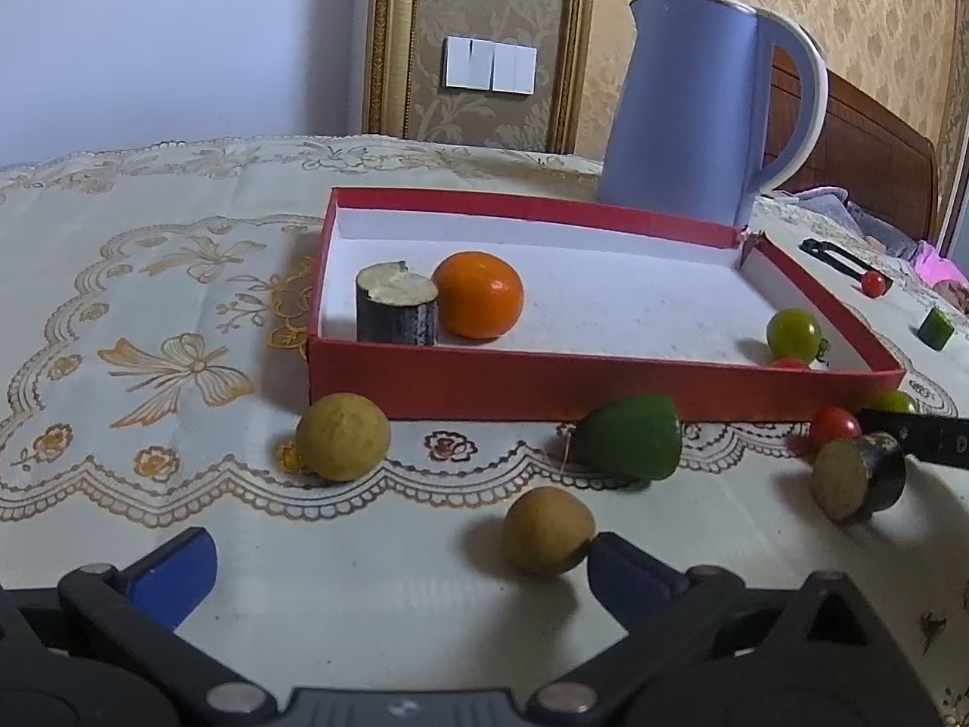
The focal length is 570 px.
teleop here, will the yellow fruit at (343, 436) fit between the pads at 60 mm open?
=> yep
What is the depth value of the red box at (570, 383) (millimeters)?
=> 201 mm
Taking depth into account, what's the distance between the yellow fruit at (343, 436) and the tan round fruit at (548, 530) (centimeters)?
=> 6.7 cm
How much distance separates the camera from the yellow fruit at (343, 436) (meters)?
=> 0.171 m
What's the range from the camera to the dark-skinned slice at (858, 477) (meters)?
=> 0.164 m
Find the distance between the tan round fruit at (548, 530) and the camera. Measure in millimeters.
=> 147 mm
